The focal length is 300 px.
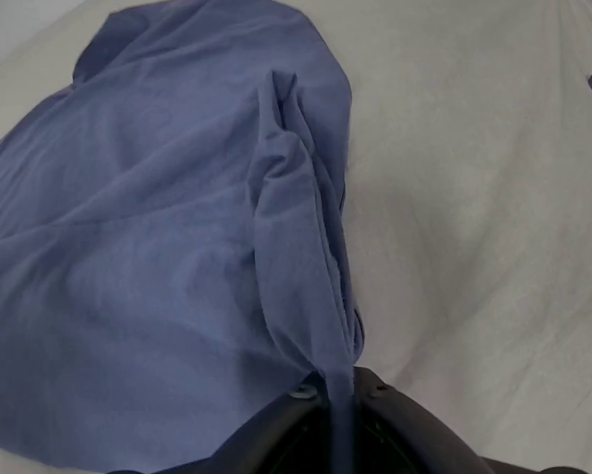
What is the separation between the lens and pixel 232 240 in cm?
14.8

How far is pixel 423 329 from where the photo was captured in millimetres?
118

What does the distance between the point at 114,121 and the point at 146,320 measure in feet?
0.502

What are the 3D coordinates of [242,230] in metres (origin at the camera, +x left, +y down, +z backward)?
(0.026, -0.003, -0.148)

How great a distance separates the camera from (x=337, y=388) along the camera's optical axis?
9.1 cm

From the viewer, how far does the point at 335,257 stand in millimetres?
132

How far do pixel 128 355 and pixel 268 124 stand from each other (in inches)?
5.72

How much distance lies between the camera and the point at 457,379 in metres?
0.106

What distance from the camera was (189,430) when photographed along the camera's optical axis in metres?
0.124

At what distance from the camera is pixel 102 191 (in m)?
0.171

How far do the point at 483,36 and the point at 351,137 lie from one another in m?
0.160

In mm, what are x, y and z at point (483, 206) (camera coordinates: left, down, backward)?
(-94, -16, -131)

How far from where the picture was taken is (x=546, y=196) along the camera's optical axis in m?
0.126

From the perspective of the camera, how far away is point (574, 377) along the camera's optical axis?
0.297 ft

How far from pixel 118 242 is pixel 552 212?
0.816ft

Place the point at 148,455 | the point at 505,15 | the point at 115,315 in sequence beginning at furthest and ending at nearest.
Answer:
1. the point at 505,15
2. the point at 115,315
3. the point at 148,455

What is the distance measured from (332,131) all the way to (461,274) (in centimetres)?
9.9

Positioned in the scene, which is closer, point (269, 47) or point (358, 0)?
point (269, 47)

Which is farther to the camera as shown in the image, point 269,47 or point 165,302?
point 269,47

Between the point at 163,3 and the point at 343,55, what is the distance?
0.222m

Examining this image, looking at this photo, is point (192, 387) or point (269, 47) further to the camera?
point (269, 47)

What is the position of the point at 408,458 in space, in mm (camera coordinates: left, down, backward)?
(-24, 52, -55)

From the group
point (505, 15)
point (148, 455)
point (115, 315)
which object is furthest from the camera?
point (505, 15)
